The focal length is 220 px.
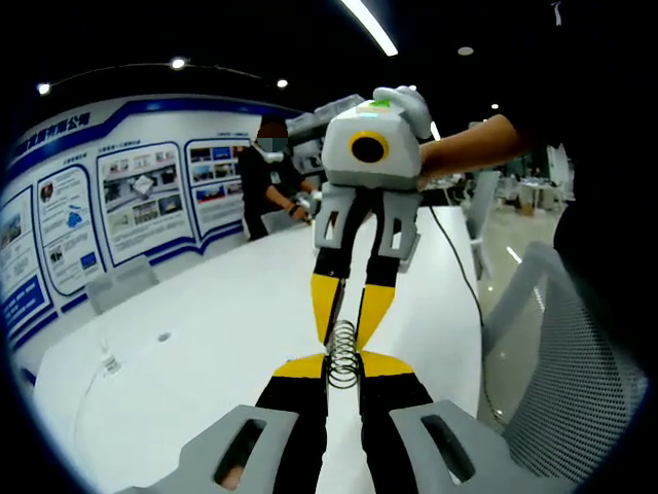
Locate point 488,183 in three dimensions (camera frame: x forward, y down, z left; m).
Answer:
(0.854, -0.340, -0.759)

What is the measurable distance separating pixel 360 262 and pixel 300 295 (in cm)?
23.0

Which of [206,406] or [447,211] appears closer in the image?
[206,406]

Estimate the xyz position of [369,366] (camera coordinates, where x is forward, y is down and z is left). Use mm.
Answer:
(90, 53, -15)

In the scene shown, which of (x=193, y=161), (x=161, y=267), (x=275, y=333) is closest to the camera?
(x=275, y=333)

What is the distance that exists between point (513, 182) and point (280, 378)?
6002mm

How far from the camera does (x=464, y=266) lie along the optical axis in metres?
0.502

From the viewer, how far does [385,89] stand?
0.458ft

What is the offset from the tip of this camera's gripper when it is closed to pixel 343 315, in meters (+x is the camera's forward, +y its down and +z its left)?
(0.291, 0.063, -0.011)

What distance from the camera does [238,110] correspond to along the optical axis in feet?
7.198

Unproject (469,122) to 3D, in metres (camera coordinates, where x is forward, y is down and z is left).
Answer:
(3.703, -2.986, -3.081)

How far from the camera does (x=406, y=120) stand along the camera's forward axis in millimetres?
133

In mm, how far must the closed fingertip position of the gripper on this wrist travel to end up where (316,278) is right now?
55

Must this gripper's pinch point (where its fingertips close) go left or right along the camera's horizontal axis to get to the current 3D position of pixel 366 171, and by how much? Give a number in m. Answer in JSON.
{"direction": "right", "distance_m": 0.019}

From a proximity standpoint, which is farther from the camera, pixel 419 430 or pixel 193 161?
pixel 193 161

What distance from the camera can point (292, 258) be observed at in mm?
813

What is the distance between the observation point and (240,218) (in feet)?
7.968

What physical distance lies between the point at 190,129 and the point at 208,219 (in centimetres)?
107.0

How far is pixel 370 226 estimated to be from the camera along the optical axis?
113.1cm

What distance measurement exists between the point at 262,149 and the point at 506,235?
11.770ft

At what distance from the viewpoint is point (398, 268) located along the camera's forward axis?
146mm

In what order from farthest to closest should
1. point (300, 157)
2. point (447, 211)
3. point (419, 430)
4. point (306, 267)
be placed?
1. point (300, 157)
2. point (447, 211)
3. point (306, 267)
4. point (419, 430)

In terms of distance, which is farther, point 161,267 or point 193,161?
point 193,161

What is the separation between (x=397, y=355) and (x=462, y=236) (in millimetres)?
646

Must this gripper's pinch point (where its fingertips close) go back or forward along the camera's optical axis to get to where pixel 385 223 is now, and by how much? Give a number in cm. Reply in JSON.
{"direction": "forward", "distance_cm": 4.6}

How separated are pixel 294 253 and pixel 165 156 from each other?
75.69 inches

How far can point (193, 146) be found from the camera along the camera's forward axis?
1787 millimetres
